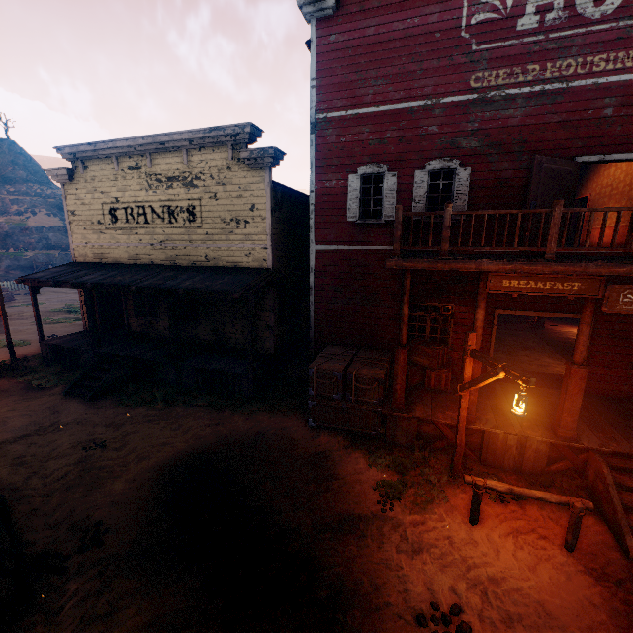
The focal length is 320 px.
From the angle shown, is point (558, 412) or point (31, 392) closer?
point (558, 412)

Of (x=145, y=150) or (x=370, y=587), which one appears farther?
(x=145, y=150)

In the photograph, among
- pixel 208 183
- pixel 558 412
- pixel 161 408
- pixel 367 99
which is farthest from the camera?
pixel 208 183

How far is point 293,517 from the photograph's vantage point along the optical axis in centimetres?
609

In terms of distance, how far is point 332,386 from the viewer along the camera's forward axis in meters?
8.77

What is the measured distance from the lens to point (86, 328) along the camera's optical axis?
1517cm

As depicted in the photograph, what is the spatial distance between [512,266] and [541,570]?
205 inches

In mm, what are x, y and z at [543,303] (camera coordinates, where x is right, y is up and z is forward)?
(6443, 379, 8984)

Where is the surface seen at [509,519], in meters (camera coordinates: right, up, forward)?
(3.71, -3.90, 6.07)

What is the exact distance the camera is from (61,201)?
49.3m

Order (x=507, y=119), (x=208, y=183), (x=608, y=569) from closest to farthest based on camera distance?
(x=608, y=569) < (x=507, y=119) < (x=208, y=183)

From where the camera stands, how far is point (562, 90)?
7.90 m

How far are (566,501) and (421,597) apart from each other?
2963 mm

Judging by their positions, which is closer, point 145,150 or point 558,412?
point 558,412

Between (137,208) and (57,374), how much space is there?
7.29 meters

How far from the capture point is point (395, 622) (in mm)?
4406

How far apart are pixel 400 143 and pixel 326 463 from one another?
905 centimetres

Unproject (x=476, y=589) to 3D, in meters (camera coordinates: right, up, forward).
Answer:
(2.44, -4.17, 4.83)

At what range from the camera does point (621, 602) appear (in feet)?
15.3

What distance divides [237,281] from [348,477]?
655 cm

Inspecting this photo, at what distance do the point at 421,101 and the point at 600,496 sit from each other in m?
10.3

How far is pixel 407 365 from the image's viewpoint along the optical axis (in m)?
9.49

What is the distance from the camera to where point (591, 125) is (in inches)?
310
